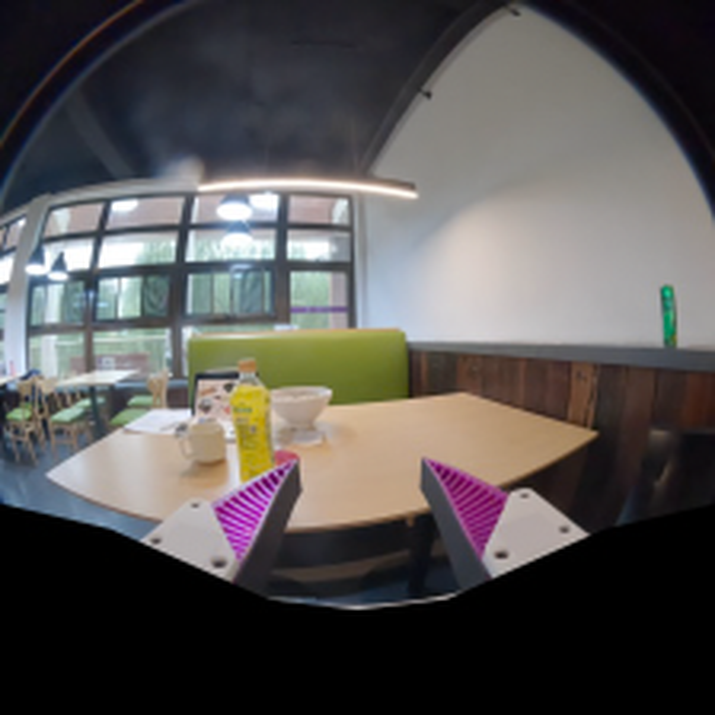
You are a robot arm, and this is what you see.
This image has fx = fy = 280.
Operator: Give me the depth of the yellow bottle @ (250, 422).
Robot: approx. 15.6 inches
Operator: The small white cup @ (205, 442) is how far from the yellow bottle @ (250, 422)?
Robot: approx. 7.2 inches
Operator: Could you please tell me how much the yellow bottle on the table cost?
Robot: Sorry, the photo can't show its price.
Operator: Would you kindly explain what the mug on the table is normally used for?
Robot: It is normally used for drinking beverages such as coffee or tea.
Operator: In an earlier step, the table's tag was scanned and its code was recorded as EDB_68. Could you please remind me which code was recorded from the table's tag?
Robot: The code was EDB_68.
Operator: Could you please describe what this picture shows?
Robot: It shows two gripper fingers facing a wooden table with a mug, a yellow bottle and a white bowl, with a green bench and large windows behind.
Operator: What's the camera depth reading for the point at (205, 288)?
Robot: approx. 113.5 inches
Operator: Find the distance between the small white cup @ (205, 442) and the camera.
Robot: approx. 19.0 inches
